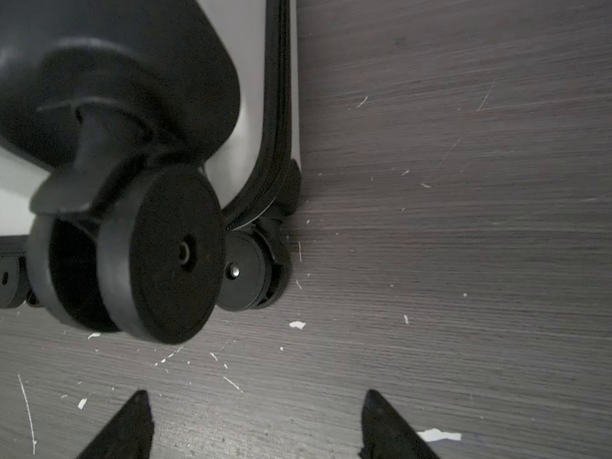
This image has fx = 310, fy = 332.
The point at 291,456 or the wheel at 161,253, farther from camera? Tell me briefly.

The point at 291,456, I'd say.

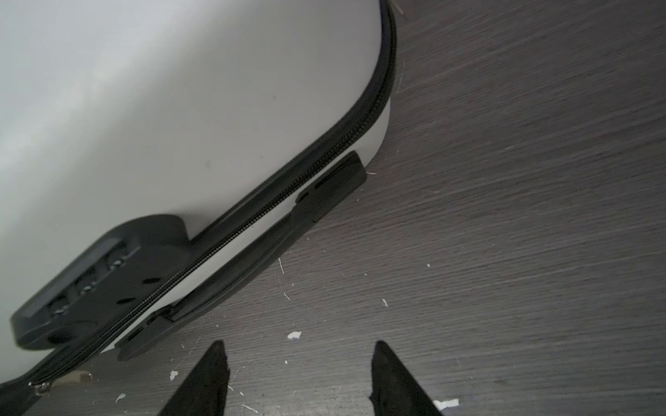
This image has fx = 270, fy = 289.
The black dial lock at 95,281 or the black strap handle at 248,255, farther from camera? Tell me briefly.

The black strap handle, I'd say.

